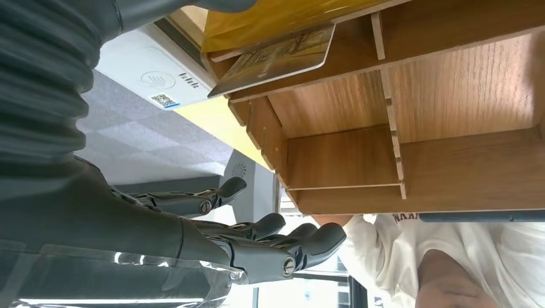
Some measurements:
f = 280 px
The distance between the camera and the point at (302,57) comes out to 118 mm.
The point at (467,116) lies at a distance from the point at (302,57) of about 175 mm.
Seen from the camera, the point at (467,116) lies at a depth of 218 mm.
